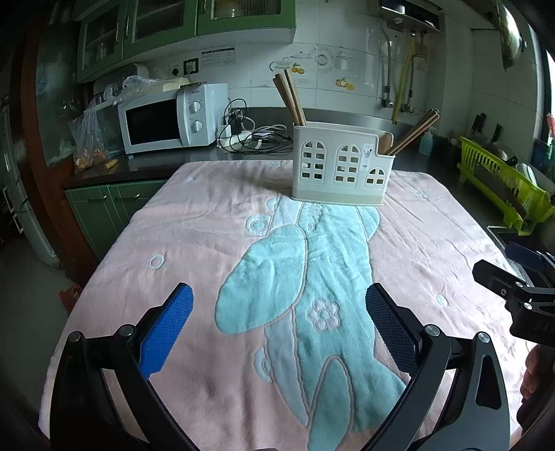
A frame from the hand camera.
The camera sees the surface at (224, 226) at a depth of 338 mm.
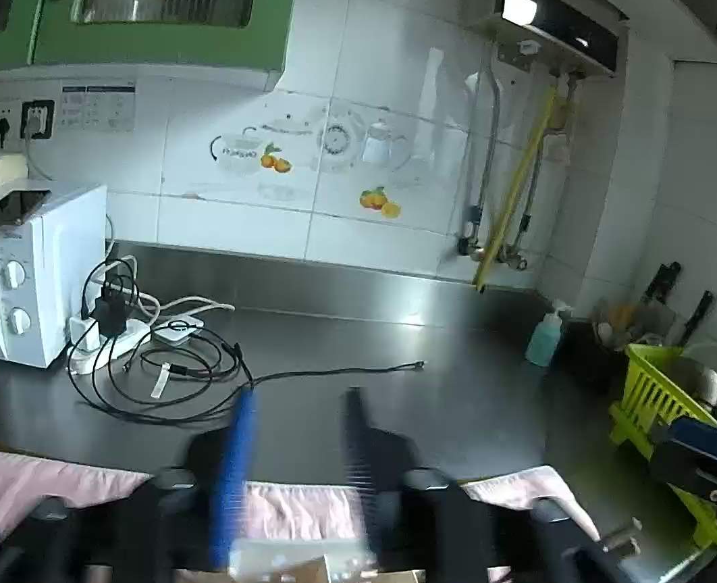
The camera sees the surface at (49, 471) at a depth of 342 mm.
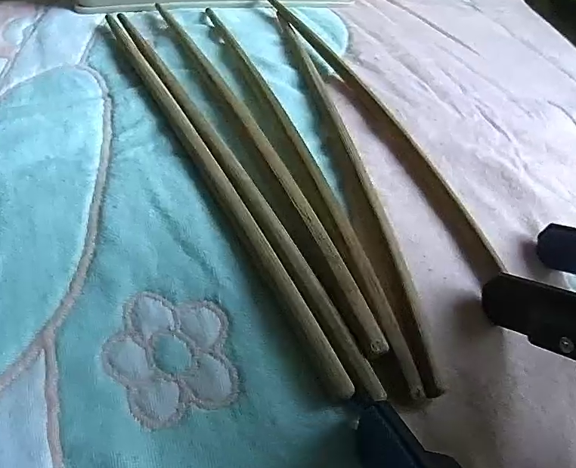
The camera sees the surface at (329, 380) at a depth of 122 mm.
